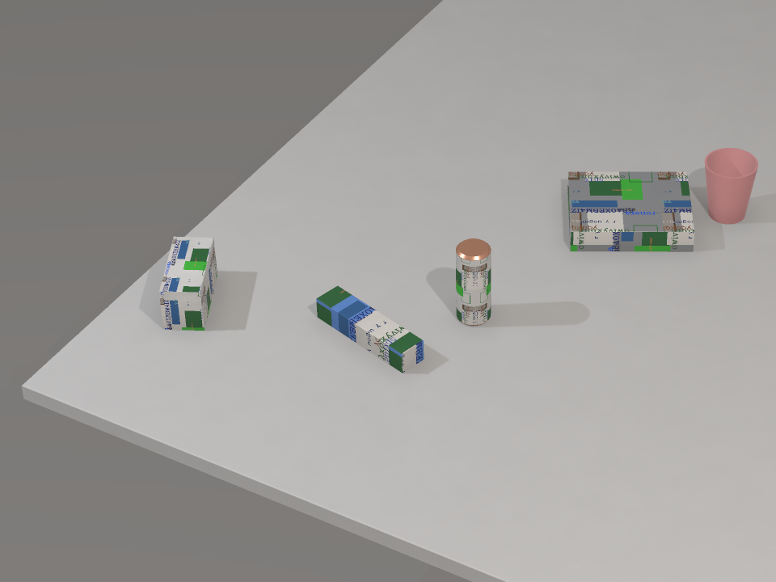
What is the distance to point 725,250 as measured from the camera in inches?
130.82

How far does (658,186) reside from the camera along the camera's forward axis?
11.140ft

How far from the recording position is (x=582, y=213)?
10.965ft

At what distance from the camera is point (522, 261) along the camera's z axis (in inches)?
130.48

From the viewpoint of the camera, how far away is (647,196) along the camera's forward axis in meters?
3.373

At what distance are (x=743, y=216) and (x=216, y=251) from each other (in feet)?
2.808

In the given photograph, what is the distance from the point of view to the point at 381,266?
3.314 meters

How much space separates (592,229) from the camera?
10.857ft

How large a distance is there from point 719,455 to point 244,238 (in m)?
0.885

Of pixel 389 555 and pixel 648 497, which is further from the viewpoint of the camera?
pixel 389 555

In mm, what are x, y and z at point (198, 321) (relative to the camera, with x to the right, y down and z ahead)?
(-290, 46, 3188)

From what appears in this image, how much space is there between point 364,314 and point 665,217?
0.532 meters

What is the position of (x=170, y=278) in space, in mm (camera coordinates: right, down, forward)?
(-333, -19, 3180)

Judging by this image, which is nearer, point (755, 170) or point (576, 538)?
point (576, 538)

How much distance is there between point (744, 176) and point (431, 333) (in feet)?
1.875

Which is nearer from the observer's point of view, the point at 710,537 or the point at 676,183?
the point at 710,537

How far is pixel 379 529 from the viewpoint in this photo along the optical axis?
2.854 m
